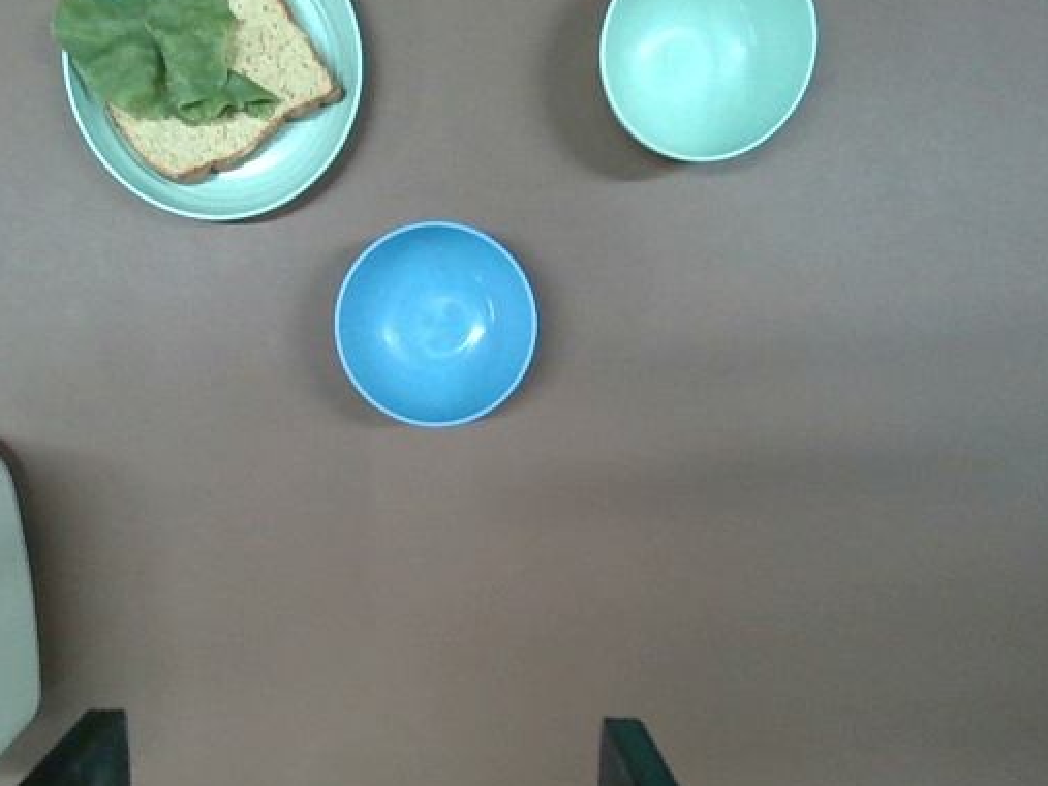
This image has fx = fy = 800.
I'm curious how wide the blue bowl at (x=435, y=305) is. (in inches) 5.3 inches.
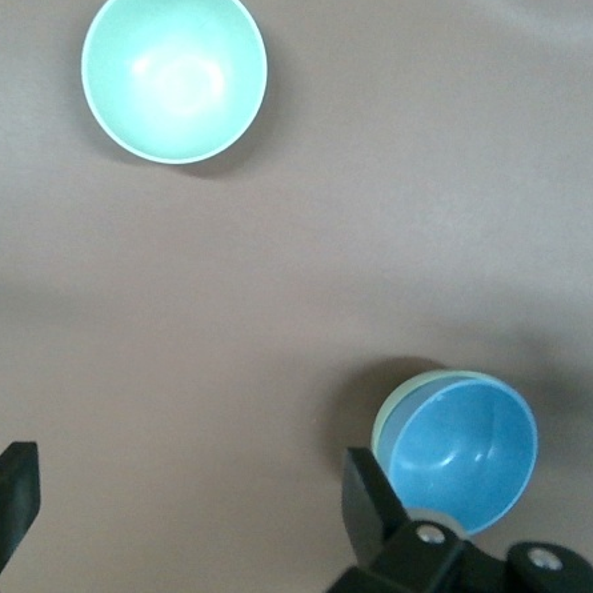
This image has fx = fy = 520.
I'm curious how wide the green bowl at (x=173, y=63) is. (in inches) 5.3 inches.
